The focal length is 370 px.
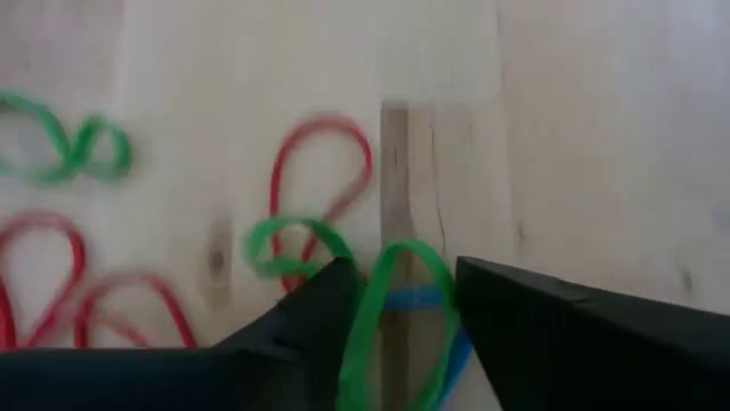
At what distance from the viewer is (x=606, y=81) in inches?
5.25

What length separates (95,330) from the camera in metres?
0.106

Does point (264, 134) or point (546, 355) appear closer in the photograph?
point (546, 355)

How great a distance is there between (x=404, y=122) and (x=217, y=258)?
0.074 meters

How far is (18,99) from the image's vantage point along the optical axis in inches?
4.62

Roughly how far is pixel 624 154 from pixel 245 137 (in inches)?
5.11

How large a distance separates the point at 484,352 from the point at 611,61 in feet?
0.387

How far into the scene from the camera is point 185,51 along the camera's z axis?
0.125 m

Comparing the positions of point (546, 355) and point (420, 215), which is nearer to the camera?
point (546, 355)

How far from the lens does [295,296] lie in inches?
3.04

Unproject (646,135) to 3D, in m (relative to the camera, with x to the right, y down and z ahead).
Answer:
(0.099, -0.026, 0.130)

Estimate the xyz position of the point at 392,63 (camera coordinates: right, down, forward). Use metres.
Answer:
(0.009, -0.050, 0.129)

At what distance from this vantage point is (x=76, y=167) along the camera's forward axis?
11.5 centimetres

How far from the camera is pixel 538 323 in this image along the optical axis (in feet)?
0.222

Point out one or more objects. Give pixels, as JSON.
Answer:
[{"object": "blue band", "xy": [416, 299]}, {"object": "red band", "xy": [325, 171]}, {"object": "green band", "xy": [376, 308]}]

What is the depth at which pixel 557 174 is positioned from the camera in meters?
0.125

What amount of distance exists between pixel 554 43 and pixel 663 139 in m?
0.051
